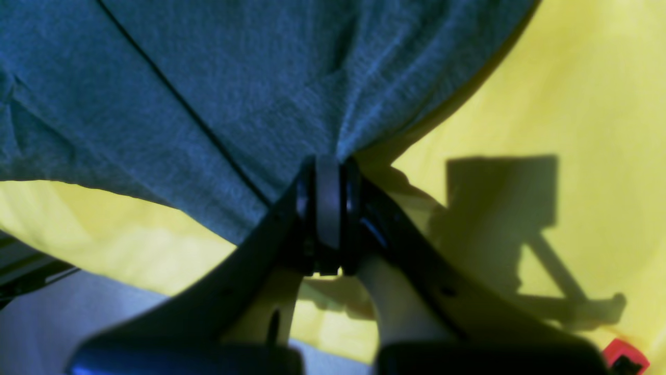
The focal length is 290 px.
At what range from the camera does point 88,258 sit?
0.604 ft

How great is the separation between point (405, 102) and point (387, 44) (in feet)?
0.079

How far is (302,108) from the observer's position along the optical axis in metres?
0.124

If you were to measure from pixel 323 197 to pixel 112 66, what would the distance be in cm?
13.4

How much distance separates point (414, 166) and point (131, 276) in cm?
18.4

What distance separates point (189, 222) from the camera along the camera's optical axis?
163 millimetres

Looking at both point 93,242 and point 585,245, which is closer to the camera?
point 585,245

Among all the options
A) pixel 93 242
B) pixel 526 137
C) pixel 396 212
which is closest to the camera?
pixel 396 212

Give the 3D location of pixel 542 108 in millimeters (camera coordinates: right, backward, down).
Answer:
(86, -117, -33)

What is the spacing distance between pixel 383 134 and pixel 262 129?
0.055 meters

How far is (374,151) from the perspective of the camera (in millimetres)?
128

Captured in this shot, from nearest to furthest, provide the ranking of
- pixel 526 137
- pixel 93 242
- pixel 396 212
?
1. pixel 396 212
2. pixel 526 137
3. pixel 93 242

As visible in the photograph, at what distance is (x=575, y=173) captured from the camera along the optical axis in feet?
0.391

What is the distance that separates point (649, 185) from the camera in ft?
0.379

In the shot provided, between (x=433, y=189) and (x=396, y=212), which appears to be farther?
(x=433, y=189)

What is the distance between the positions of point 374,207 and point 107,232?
18.0 cm

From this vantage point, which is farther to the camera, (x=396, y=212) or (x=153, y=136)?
(x=153, y=136)

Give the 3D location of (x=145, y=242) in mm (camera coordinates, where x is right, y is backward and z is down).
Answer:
(-114, -172, 33)

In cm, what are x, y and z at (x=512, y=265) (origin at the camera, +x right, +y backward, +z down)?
(8.2, -13.0, 3.6)

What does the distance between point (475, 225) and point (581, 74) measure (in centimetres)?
7.3

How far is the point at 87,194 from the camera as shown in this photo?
17.5cm

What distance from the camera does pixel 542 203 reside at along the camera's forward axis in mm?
123

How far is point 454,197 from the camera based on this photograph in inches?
5.10
